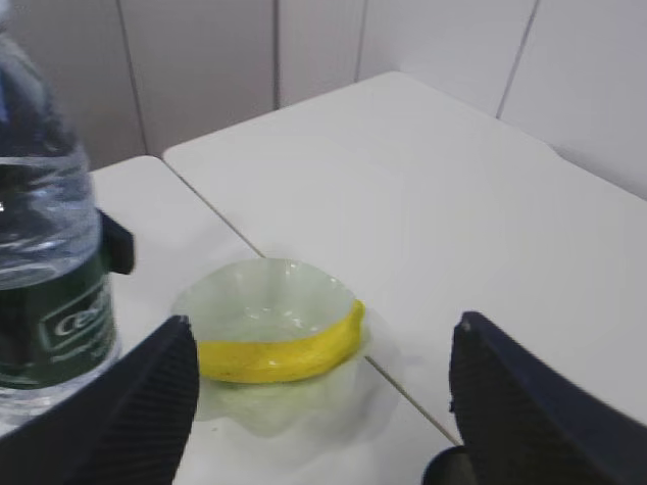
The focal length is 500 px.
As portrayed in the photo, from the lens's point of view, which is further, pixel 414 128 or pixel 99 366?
pixel 414 128

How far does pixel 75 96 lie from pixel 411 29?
2.647 ft

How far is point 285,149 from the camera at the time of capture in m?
0.918

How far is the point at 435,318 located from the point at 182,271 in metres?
0.338

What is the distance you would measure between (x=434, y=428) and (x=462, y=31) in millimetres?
786

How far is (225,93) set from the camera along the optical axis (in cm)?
146.6

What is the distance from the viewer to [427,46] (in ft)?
3.532

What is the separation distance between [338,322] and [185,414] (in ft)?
1.475

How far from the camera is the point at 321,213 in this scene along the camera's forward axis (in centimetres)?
78.0

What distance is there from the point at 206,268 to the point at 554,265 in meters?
0.487

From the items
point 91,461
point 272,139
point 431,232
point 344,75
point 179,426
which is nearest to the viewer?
point 91,461

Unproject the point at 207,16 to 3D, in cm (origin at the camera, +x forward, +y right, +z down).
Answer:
(130.1, -30.3, -59.1)

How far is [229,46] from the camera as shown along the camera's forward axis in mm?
1387

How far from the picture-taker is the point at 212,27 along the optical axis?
1324 millimetres

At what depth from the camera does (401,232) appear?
2.474 feet

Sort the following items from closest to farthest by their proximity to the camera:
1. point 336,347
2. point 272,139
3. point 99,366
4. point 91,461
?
point 91,461 < point 99,366 < point 336,347 < point 272,139

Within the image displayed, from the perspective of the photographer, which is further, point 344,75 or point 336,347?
point 344,75

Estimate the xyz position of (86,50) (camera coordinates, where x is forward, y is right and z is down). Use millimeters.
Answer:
(1165, -553, -448)

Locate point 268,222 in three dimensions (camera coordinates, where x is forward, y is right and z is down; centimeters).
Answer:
(76.1, -8.3, -3.1)

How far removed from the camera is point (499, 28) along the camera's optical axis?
924 millimetres

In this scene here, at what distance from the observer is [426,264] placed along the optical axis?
70.4 centimetres

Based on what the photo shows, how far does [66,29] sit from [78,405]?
126.2 centimetres

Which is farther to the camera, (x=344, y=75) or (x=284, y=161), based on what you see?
(x=344, y=75)
